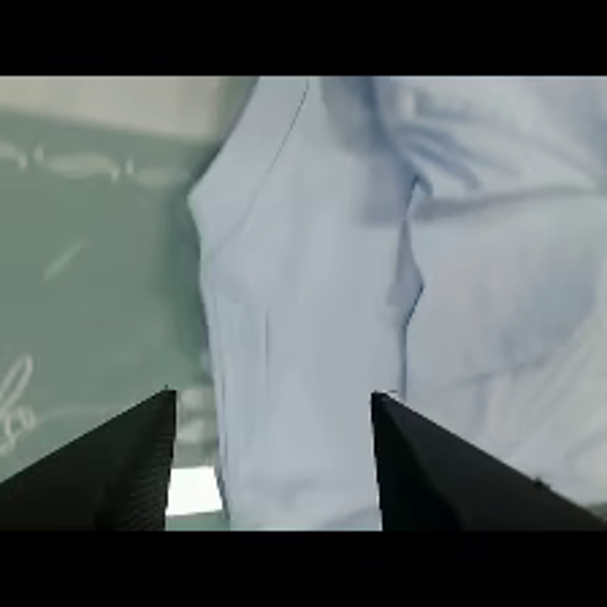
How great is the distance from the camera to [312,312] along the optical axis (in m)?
0.33

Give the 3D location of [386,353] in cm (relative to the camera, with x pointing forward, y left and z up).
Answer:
(36.3, -5.8, -2.2)

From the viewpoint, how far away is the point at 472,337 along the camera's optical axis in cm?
39.7

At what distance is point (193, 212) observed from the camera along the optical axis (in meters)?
0.28

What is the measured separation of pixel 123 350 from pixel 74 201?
0.07 m

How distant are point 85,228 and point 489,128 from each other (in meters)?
0.23

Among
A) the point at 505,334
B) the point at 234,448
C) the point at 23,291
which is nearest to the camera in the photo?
the point at 23,291

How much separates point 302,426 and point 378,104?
16.9cm

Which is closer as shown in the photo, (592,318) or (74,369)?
(74,369)

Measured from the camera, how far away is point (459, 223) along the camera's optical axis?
0.37 metres

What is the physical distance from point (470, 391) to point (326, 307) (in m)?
0.13

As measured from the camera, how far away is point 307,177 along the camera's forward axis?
30.9 centimetres

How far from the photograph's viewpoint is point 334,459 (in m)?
0.36

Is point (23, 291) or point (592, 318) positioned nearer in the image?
point (23, 291)

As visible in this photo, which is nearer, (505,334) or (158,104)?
(158,104)

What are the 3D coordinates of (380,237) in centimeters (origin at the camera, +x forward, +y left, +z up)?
(34.0, -5.1, 4.0)

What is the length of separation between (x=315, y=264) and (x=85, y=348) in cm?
11.7

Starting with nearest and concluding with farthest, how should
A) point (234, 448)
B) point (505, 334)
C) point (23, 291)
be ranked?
point (23, 291), point (234, 448), point (505, 334)

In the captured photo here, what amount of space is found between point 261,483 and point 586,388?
0.897 feet

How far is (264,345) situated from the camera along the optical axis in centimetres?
31.8

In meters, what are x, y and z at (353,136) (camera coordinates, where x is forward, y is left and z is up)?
(0.318, -0.035, 0.087)

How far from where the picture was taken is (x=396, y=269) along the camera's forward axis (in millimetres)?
351

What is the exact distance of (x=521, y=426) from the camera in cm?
45.0
